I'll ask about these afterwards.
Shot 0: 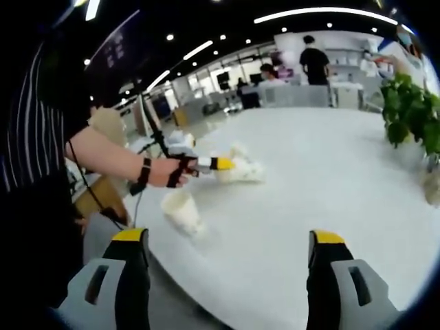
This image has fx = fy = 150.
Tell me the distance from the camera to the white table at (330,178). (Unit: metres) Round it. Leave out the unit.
0.33
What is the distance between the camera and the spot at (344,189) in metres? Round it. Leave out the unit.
0.28
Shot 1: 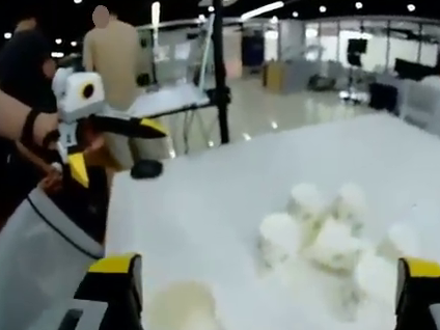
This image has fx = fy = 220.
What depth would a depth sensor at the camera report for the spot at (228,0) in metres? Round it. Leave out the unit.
4.22
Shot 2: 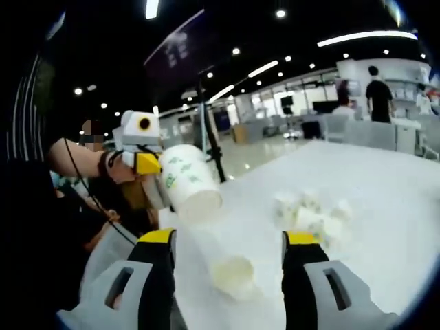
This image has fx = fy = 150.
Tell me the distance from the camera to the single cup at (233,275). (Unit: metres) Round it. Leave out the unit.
0.17
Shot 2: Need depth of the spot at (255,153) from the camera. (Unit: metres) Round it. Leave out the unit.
4.18
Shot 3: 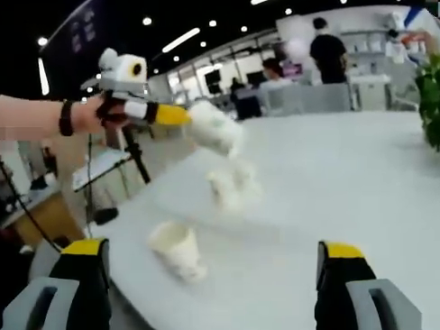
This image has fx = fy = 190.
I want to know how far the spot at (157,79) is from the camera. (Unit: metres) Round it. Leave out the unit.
5.19
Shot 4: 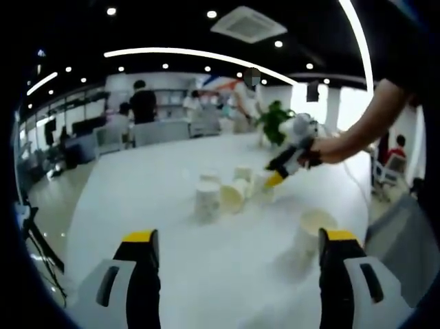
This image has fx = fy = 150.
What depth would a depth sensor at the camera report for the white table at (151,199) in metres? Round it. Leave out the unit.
0.36
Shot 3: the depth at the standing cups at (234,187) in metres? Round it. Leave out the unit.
0.47
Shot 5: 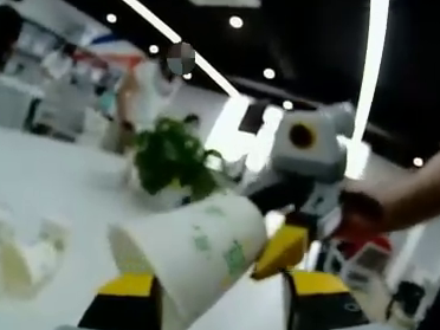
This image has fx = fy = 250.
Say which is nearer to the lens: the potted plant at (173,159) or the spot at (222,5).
potted plant at (173,159)
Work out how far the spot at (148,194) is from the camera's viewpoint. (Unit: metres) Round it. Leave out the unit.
0.88
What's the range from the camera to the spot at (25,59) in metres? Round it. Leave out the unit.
3.30
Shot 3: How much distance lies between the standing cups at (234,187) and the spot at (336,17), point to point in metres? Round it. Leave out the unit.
5.28
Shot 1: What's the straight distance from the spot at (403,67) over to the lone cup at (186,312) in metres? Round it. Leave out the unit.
5.36
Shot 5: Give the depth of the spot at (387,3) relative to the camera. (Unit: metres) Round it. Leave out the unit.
1.31
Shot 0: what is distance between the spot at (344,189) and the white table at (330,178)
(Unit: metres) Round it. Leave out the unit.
0.06
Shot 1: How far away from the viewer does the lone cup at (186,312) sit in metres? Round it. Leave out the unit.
0.17
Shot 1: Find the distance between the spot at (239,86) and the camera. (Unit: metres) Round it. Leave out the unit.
5.45
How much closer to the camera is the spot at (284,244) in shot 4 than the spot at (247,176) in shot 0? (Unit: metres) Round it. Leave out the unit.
0.17
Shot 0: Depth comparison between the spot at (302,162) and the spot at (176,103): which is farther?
spot at (176,103)
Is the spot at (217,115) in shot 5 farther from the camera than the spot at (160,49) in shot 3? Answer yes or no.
yes
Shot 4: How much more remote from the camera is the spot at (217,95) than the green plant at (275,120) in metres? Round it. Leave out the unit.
4.09
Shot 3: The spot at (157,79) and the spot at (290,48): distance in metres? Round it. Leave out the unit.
4.11
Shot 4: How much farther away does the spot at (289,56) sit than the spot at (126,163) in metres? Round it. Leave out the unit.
2.32
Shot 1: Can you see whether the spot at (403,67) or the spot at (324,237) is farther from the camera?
spot at (403,67)
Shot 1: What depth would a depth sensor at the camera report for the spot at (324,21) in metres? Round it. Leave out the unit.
4.12
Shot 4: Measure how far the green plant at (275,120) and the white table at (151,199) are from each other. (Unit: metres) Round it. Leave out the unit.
0.71
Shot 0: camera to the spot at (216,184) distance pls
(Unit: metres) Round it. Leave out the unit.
0.46
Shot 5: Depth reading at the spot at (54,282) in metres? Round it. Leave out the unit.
0.29
